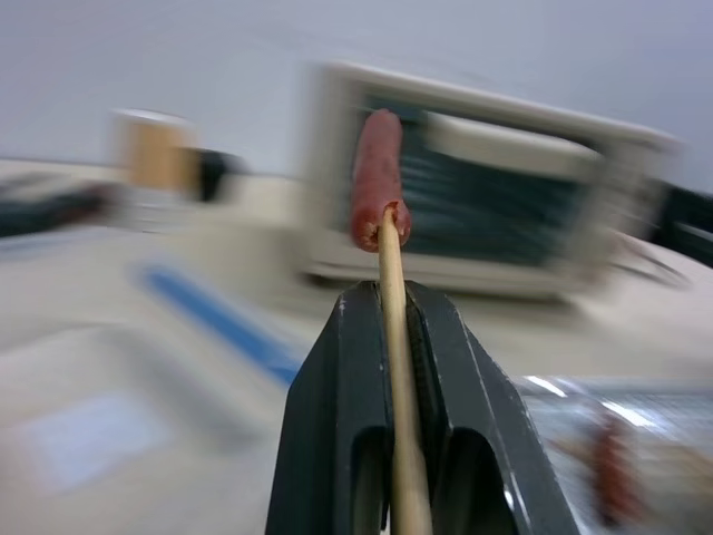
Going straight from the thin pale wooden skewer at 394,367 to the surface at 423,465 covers 1.6 cm.
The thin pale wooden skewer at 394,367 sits 7.2 cm from the camera.
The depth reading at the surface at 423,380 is 6.8 cm.
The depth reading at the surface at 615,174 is 37.7 cm.
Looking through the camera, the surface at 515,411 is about 6.3 cm away.
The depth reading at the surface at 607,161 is 37.1 cm.
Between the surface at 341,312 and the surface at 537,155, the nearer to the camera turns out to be the surface at 341,312.
